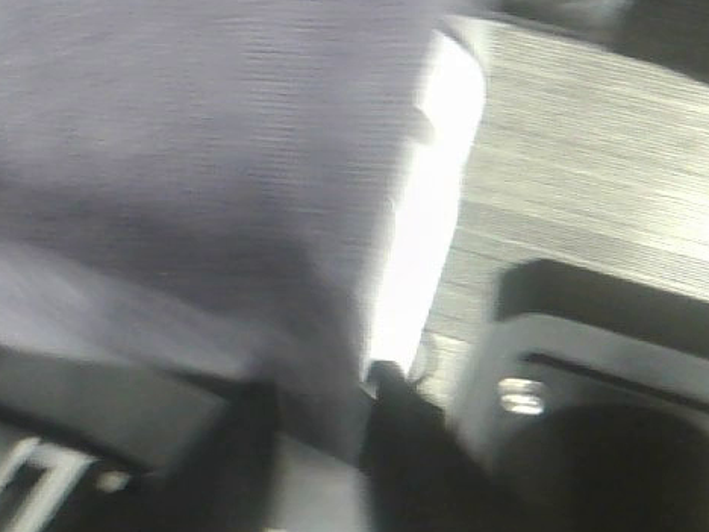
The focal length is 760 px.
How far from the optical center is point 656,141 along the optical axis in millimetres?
938

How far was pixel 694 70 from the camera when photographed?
19.7cm

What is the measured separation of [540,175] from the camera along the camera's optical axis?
3.237 ft

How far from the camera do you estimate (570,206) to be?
1005mm

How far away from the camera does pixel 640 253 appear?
102.3 cm

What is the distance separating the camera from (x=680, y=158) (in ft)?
3.10

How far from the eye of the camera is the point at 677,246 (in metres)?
1.01

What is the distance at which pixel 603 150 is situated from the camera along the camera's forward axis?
0.95 metres

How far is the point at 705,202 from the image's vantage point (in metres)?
0.97

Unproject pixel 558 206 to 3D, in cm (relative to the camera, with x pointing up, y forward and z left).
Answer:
(7.8, 100.8, -26.7)
